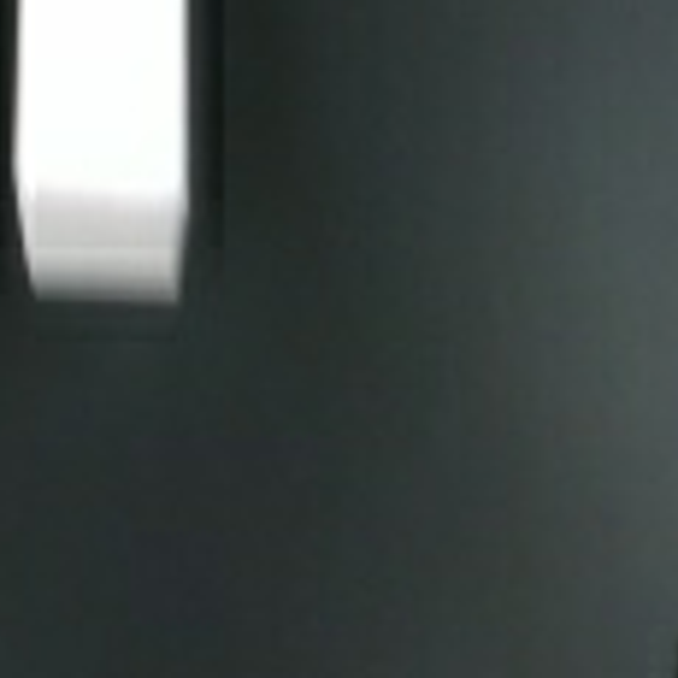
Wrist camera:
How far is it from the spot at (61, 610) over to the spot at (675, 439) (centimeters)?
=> 13.3 cm
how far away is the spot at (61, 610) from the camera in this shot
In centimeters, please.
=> 18.0 cm
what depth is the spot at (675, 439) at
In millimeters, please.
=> 215 mm
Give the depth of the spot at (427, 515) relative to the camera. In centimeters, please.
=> 20.0 cm
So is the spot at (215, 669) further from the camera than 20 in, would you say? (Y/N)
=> N
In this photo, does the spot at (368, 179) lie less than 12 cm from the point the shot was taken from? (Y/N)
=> N
